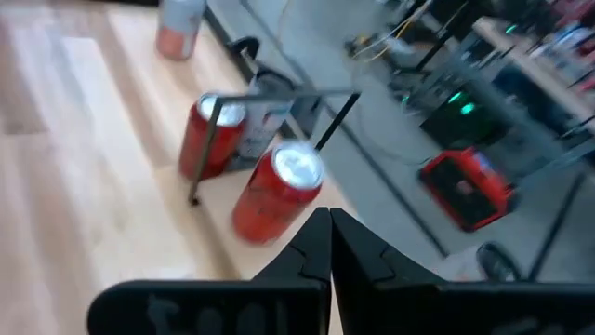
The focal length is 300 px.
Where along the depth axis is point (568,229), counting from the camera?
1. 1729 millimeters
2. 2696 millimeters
2

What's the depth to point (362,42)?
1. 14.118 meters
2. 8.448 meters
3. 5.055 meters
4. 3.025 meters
4

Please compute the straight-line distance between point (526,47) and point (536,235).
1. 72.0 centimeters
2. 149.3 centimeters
2

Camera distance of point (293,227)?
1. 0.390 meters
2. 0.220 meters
1

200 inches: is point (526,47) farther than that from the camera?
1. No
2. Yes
1

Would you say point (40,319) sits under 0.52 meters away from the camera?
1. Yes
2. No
1

